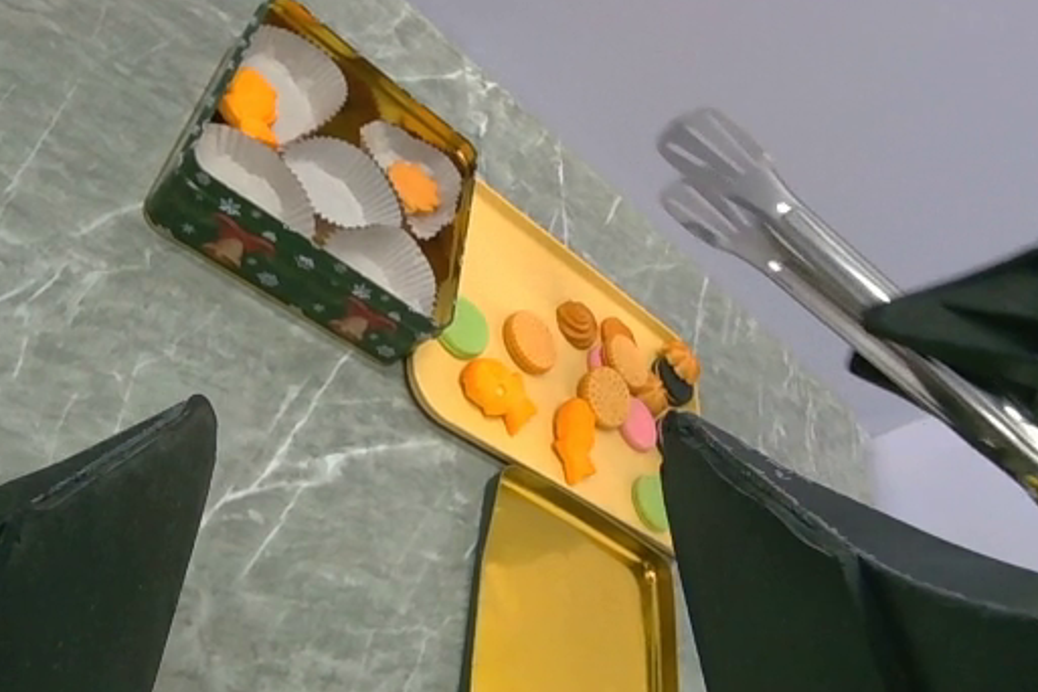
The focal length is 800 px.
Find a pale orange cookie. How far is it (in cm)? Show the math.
Position in the image: (531, 344)
Edge pixels: (506, 319), (552, 364)
Apparent size = √((552 - 506)² + (364 - 319)²) = 64 px
Real size ≈ 4.8 cm
Depth = focal length · real size / apparent size = 800 · 4.8 / 64 = 60.0 cm
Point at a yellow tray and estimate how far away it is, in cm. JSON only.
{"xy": [516, 266], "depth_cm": 61.9}
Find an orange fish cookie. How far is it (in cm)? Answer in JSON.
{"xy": [490, 385], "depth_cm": 51.3}
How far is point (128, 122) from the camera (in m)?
0.427
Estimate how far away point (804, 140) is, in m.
0.745
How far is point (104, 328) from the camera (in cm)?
36.6
